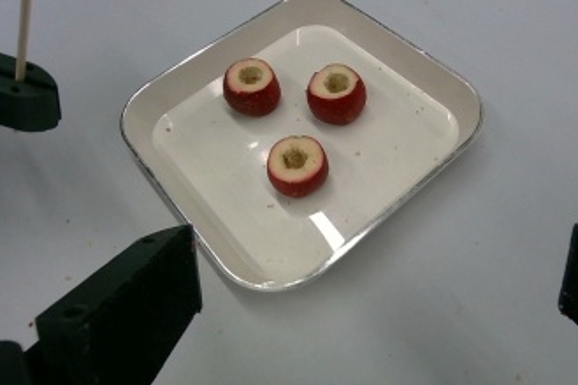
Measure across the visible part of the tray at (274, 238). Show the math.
Actual size ≈ 15.1 cm
Edge pixels: (185, 218), (404, 39)
Size in pixels = sqrt((404 - 185)^2 + (218 - 39)^2) = 283 px
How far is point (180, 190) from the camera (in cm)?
19.4
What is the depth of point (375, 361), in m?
0.156
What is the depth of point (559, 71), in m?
0.217
